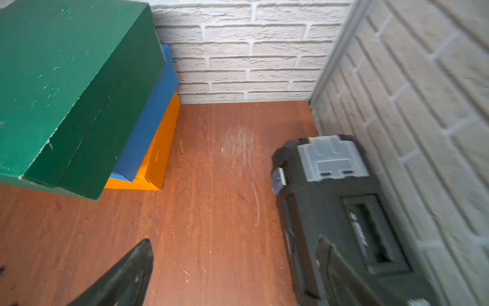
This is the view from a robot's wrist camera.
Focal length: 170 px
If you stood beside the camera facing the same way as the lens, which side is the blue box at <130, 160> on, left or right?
left
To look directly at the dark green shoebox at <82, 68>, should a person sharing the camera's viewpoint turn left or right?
left
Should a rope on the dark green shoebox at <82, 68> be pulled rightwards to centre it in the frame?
yes
